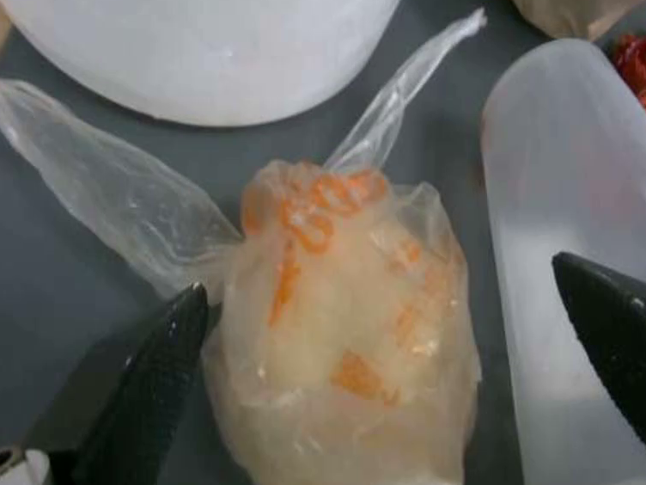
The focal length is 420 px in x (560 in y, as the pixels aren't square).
Query: Using depth, how far is the spot at [84, 42] from the spot at [111, 174]? A rough figure will do.
Result: 4 cm
Query: If I'm looking through this camera, how far away is the spot at [84, 42]? A rough figure will do.
Result: 15 cm
Query: Range to the spot at [290, 144]? A rough figure will do.
Result: 19 cm
Query: Distance from camera to the spot at [115, 3]: does it exceed 7 cm? Yes or no?
Result: yes
Query: What is the distance between the camera and the spot at [109, 201]? A rough figure will do.
Result: 16 cm
Query: Next: the spot at [111, 174] or the spot at [432, 80], which is closer to the camera?
Result: the spot at [111, 174]
Query: Measure the straight-line distance from the spot at [432, 80] to the spot at [53, 143]. A rough figure will do.
Result: 18 cm
Query: Give me the depth of the spot at [53, 143]. A rough figure will do.
Result: 16 cm
